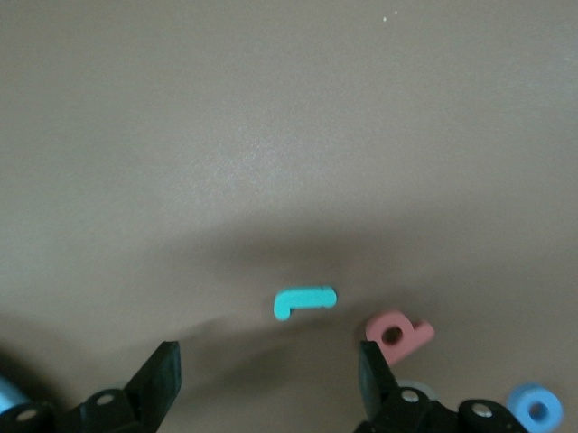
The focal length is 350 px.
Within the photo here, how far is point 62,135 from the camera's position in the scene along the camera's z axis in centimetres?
18.2

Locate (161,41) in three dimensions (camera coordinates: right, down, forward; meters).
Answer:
(-0.068, -0.093, 0.181)

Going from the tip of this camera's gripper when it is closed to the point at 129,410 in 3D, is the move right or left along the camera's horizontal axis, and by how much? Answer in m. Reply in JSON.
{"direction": "left", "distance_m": 0.037}

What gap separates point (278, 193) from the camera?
18.6cm

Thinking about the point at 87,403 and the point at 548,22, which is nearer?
the point at 87,403

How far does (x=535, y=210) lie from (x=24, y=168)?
27.4 cm

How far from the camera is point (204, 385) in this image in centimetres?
18.9

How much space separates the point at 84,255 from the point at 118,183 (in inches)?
1.68

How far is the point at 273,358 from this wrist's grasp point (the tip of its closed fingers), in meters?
0.03

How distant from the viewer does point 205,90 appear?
18.3 centimetres

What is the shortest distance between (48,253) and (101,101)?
0.09 metres

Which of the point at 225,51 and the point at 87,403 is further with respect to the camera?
the point at 225,51

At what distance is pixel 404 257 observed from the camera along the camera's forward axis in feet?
0.62

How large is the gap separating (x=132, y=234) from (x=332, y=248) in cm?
10.7

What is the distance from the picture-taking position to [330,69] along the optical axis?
0.18 meters

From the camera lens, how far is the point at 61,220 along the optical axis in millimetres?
184

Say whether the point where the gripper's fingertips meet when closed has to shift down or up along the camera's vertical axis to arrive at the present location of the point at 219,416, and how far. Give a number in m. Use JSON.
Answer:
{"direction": "down", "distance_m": 0.045}

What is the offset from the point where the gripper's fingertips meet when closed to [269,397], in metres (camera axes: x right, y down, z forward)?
(-0.002, 0.034, 0.025)

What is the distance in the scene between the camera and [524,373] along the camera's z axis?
192 millimetres

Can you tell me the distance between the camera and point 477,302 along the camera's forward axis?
0.624 ft

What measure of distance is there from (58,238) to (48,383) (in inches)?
3.08

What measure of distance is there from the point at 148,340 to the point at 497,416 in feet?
0.53

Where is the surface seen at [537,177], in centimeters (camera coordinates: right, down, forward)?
(13.4, -2.3, 18.8)

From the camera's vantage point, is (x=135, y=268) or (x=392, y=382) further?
(x=135, y=268)

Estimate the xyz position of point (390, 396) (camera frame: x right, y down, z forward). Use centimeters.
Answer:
(3.1, 5.5, 10.9)
